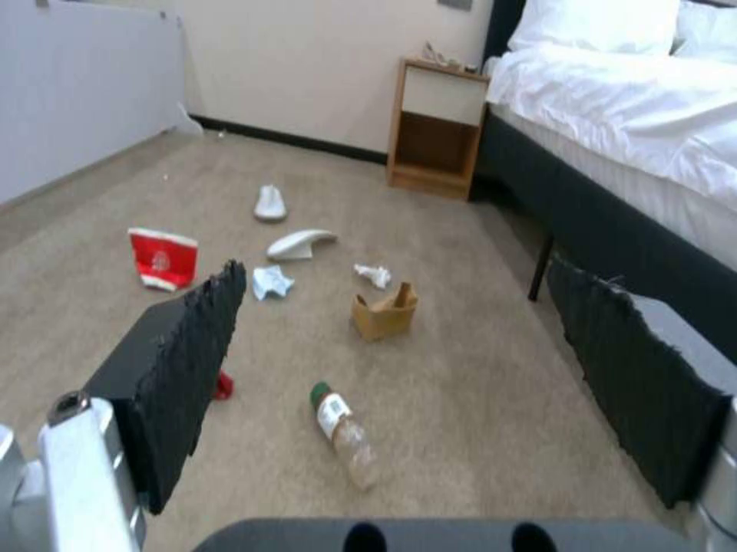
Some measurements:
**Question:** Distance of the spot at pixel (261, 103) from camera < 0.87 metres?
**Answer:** No

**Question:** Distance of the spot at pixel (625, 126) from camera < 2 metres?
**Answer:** Yes

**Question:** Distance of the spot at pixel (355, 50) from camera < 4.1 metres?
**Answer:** Yes

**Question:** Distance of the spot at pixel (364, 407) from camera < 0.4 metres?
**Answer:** No

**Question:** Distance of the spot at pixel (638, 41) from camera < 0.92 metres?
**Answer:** No

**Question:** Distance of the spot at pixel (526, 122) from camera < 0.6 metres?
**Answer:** No

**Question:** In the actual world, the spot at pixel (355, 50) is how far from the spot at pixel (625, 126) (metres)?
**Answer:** Approximately 1.45 metres

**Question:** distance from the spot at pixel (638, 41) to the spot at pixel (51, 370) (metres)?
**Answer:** Approximately 2.15 metres

